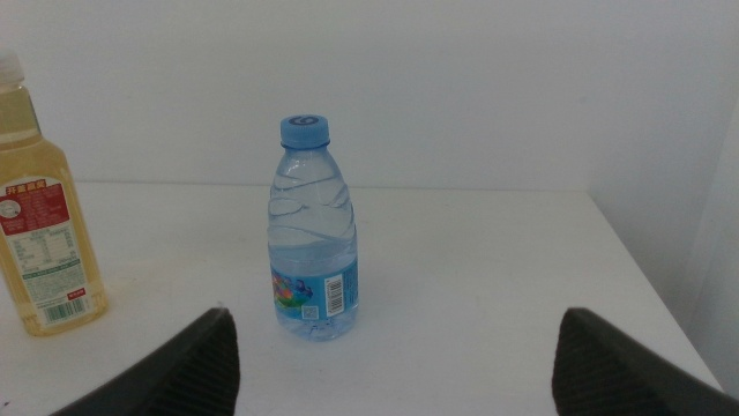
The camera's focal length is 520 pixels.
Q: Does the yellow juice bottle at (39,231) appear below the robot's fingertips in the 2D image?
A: No.
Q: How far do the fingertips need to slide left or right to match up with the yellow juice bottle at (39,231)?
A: 23.8 cm to the left.
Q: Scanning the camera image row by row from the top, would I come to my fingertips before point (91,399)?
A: Yes.
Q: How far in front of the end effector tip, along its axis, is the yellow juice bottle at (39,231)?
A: Roughly 23.7 cm.
